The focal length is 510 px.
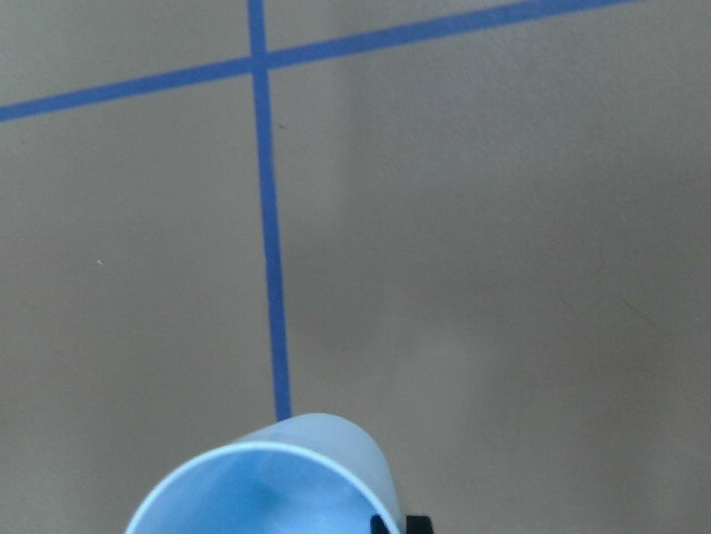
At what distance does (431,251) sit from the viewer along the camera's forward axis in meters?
0.273

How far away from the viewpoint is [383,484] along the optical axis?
0.195 meters

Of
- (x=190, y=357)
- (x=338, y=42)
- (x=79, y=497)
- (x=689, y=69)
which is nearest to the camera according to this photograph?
(x=689, y=69)

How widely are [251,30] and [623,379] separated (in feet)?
0.902

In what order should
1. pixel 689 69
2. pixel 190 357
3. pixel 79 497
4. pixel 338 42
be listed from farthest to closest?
pixel 79 497, pixel 190 357, pixel 338 42, pixel 689 69

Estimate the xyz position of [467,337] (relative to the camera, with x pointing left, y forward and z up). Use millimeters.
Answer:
(-59, 268, -37)

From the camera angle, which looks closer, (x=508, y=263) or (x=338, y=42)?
(x=508, y=263)

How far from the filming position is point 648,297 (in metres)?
0.246

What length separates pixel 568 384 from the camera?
0.838ft

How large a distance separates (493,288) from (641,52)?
13.3 cm

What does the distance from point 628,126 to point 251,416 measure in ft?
0.830

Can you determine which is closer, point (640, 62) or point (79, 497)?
point (640, 62)

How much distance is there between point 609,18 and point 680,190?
9.0 cm

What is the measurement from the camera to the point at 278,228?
296 millimetres

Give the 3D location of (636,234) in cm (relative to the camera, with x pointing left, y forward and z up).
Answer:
(-13.6, 24.7, 1.6)

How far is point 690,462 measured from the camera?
0.241m

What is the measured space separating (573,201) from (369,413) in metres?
0.153

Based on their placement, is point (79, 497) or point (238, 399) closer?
point (238, 399)

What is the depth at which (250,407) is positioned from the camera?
11.85 inches

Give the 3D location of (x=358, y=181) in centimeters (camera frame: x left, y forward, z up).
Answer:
(-0.2, 28.3, 4.7)

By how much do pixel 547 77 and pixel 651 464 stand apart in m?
0.195

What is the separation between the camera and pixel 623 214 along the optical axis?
9.79 inches

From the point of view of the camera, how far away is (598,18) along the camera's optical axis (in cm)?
25.1
